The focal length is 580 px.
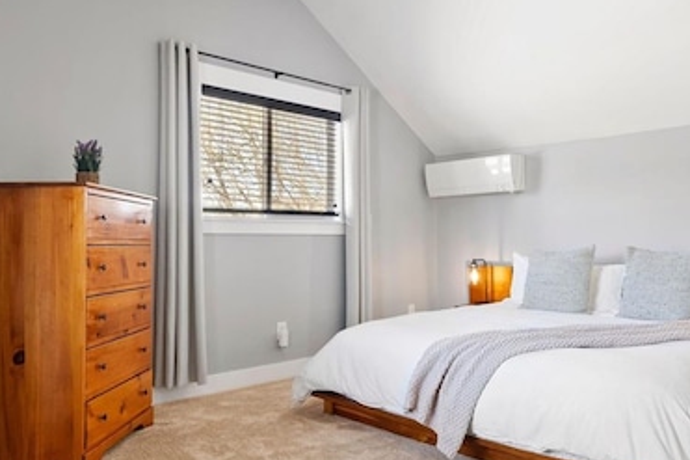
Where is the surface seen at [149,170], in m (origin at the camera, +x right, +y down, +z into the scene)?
(-1.17, -0.36, 3.77)

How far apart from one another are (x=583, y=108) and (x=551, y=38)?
674mm

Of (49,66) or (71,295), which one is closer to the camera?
(71,295)

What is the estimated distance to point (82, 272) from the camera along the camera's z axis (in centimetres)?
262

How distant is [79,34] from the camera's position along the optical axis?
11.8 ft

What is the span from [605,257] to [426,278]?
5.52ft

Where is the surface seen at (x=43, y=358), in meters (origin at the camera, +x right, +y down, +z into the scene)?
(-1.24, 0.54, 2.60)

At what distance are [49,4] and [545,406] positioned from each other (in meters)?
3.33

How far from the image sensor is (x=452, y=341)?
2.68m

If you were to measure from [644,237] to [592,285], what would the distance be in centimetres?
60

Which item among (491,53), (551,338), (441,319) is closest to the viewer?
(551,338)

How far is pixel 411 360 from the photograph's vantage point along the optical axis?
2734 mm

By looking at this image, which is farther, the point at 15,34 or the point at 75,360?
the point at 15,34

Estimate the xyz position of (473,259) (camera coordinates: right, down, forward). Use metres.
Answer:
(1.15, 0.27, 5.00)

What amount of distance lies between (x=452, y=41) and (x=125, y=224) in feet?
8.27

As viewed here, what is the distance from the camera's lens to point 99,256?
275 centimetres

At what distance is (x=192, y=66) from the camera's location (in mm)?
3845

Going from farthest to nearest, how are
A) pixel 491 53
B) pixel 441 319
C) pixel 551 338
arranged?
1. pixel 491 53
2. pixel 441 319
3. pixel 551 338

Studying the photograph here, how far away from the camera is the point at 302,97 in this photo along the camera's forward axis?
14.8 feet

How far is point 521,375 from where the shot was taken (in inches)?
88.6

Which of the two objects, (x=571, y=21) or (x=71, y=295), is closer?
(x=71, y=295)

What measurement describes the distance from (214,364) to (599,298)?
2611mm

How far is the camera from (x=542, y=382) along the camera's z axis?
2168 mm
